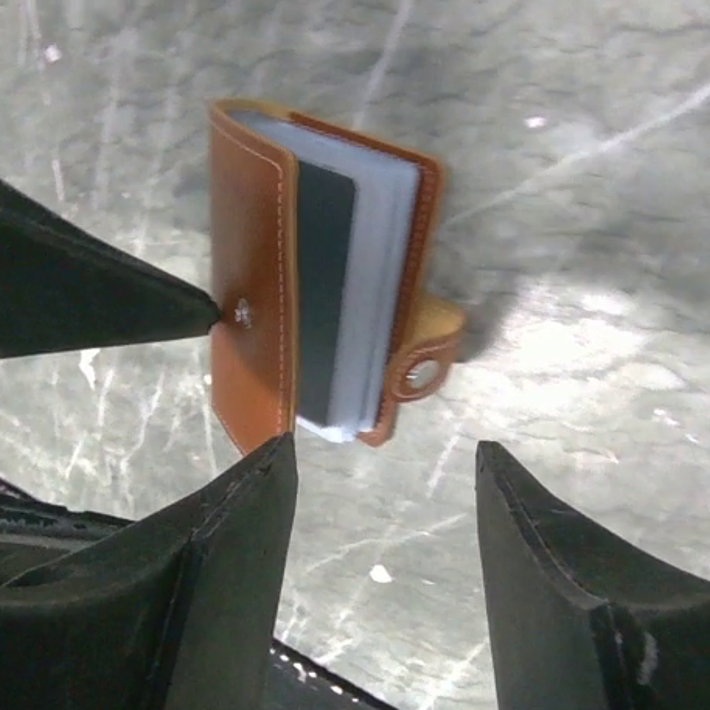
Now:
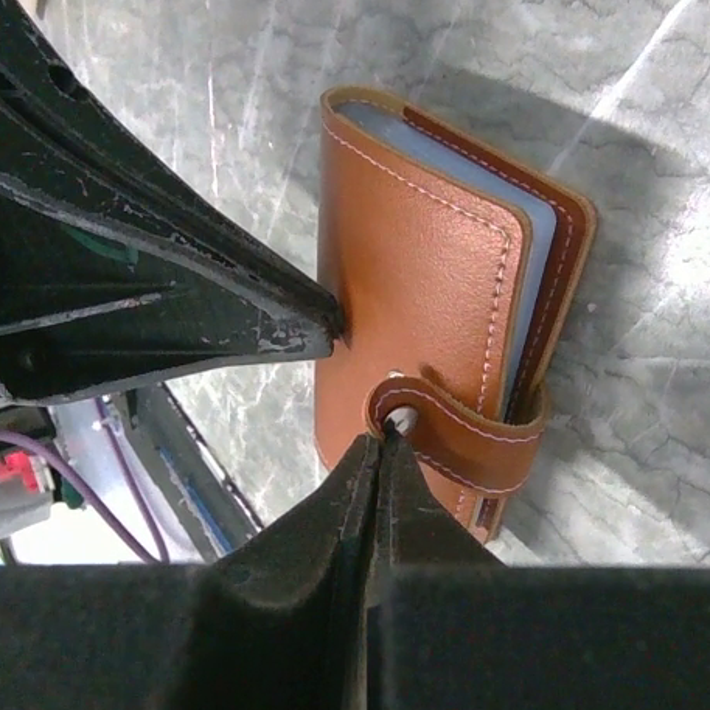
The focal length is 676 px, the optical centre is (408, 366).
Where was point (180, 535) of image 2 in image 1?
hidden
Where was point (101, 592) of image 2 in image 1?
on the gripper
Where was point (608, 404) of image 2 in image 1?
[431, 268]
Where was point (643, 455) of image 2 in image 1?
[462, 291]
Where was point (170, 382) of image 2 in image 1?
[31, 486]
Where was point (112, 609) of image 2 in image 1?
on the gripper
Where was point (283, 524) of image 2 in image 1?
on the gripper
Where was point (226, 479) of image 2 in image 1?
hidden
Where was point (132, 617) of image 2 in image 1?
on the gripper
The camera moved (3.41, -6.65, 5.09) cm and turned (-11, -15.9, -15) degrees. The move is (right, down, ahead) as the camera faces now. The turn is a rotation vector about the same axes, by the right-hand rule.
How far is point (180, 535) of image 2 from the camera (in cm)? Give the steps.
Match in image 1: hidden, so can't triangulate
Depth by eye ~ 50.9 cm
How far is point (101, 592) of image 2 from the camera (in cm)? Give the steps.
Match in image 1: it moves with the camera, so can't triangulate
Depth by eye ~ 3.2 cm
